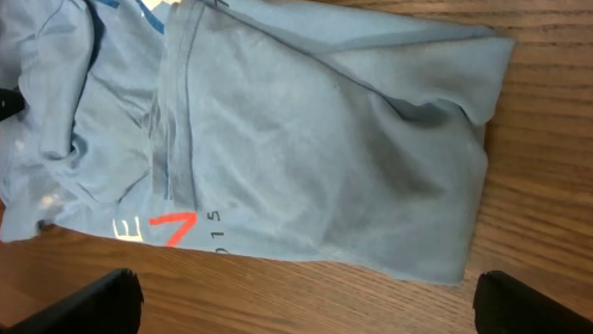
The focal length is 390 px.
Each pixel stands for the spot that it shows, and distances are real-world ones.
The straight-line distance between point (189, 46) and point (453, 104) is 163 mm.
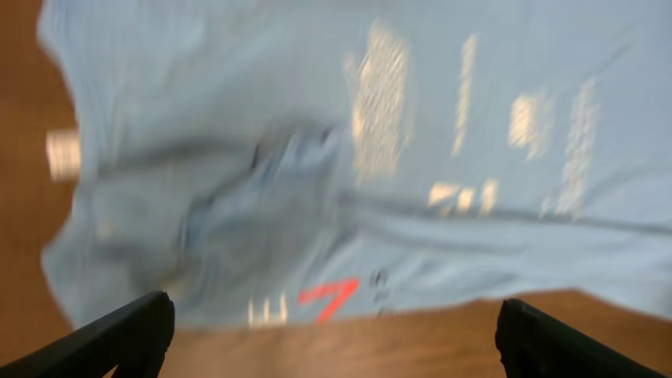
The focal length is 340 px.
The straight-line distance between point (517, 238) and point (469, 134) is 113 mm.
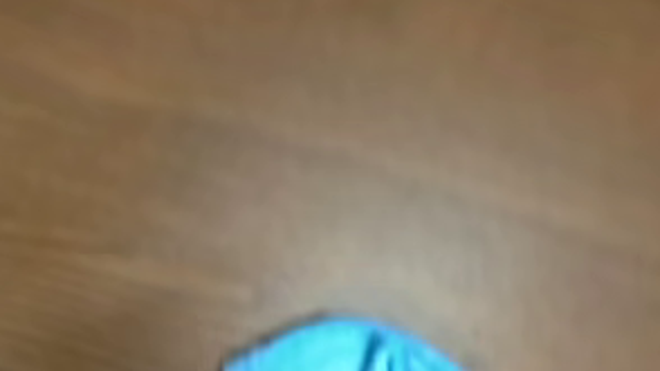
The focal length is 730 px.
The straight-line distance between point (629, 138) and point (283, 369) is 253 mm.
